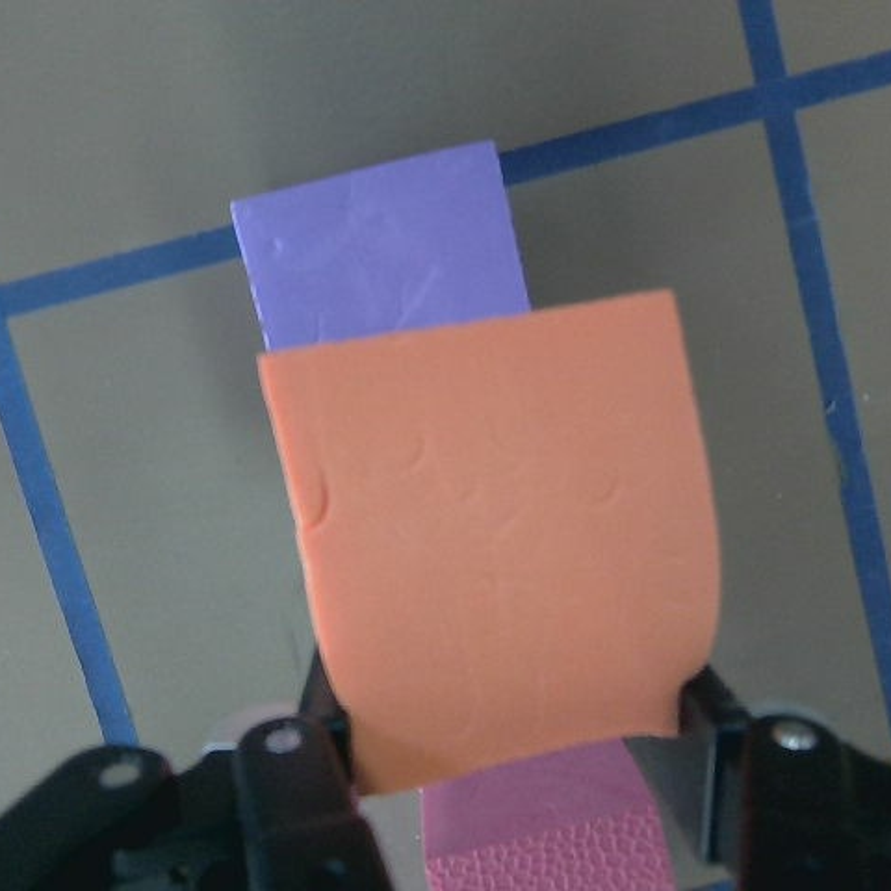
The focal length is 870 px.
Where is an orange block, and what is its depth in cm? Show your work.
Pixel: (496, 477)
Endpoints: (464, 325), (551, 748)
Size in the image = sqrt((551 - 464)^2 + (748 - 325)^2) = 432 px
True size: about 6.3 cm
Depth = focal length * true size / size in the image = 870 * 6.3 / 432 = 12.7 cm
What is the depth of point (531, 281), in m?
0.256
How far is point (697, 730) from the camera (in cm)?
11.7
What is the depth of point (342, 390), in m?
0.122
